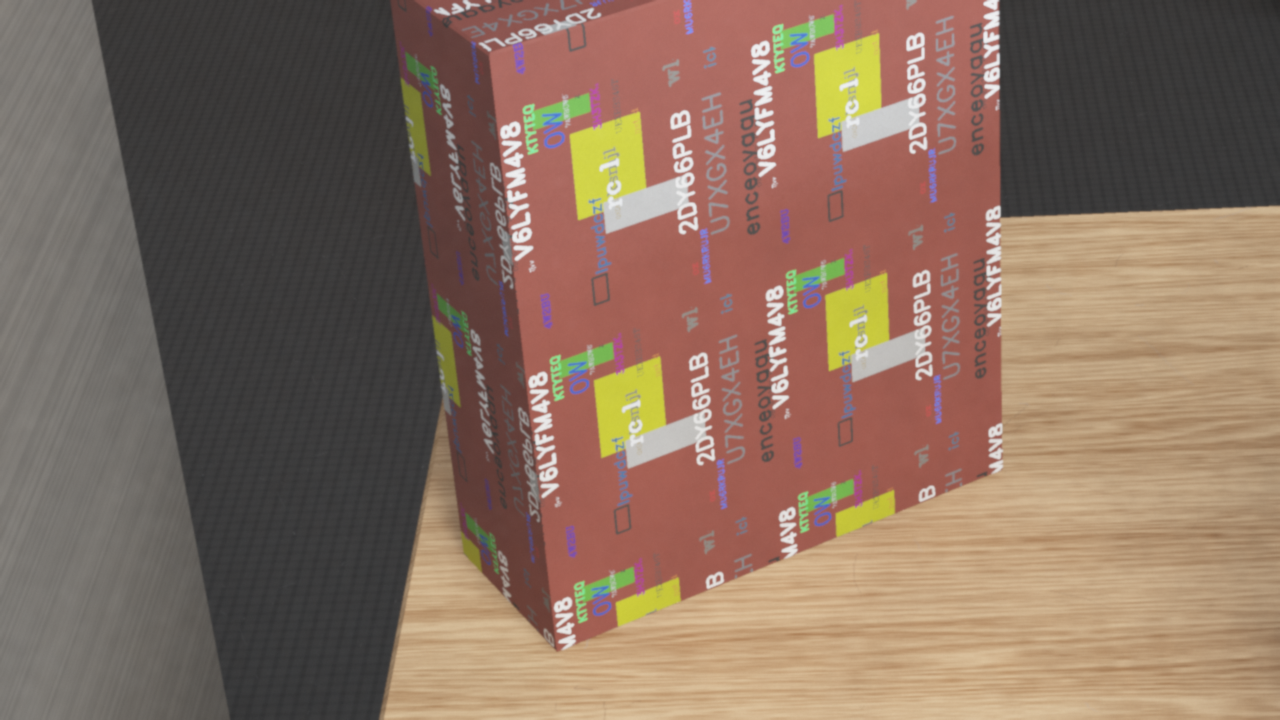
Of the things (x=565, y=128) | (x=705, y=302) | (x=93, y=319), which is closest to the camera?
(x=565, y=128)

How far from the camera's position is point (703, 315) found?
85.5 cm

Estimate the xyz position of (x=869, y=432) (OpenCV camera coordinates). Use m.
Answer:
(0.074, 0.023, 0.912)

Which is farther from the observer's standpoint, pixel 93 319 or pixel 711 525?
pixel 93 319

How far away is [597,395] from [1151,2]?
211.0cm

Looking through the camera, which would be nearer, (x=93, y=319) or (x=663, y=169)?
(x=663, y=169)

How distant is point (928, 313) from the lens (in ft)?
2.962

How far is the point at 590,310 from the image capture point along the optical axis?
2.731 feet

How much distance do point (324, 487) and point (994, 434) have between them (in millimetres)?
1326

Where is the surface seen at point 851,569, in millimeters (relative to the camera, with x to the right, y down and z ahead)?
(68, 68, 911)

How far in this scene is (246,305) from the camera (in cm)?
246.8

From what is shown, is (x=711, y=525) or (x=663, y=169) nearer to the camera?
(x=663, y=169)

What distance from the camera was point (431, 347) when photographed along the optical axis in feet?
7.822

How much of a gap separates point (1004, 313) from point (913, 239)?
0.532 feet

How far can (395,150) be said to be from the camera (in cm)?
270.1

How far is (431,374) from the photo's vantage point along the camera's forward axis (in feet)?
7.700

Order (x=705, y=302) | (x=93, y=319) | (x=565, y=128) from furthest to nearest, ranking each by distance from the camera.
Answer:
(x=93, y=319)
(x=705, y=302)
(x=565, y=128)

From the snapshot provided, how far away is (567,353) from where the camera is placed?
0.835 metres

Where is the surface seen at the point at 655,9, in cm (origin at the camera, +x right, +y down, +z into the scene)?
(0.4, -9.9, 79.8)

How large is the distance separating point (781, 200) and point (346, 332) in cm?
159.2

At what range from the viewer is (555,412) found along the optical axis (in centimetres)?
84.2

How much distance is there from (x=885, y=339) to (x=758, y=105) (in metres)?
0.105

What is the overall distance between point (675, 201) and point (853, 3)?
79mm
